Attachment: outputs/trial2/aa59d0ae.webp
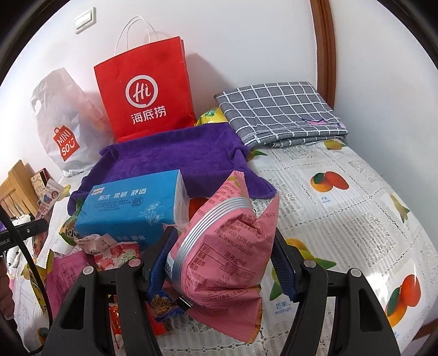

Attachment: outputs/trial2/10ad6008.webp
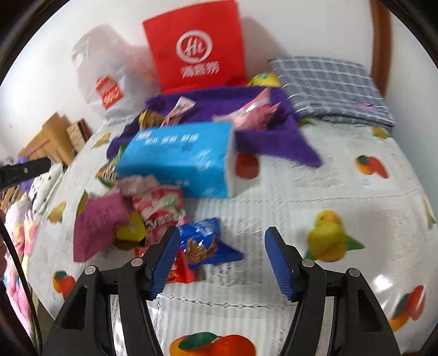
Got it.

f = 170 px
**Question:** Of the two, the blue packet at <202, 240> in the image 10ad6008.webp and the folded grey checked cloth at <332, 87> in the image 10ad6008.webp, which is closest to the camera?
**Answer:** The blue packet

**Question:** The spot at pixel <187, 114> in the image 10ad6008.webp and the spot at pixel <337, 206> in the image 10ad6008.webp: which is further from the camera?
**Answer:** The spot at pixel <187, 114> in the image 10ad6008.webp

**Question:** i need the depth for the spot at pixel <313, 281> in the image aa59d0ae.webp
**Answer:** About 5.7 centimeters

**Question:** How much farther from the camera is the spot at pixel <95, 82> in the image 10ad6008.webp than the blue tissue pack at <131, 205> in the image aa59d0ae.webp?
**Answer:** 16.0 centimeters

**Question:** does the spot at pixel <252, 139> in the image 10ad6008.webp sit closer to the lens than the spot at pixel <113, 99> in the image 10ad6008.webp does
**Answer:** Yes

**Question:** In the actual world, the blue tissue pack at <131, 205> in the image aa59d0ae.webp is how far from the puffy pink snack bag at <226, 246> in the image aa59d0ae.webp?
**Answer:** About 14.5 centimeters

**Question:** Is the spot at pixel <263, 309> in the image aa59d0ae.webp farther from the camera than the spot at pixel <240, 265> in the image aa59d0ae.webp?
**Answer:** Yes

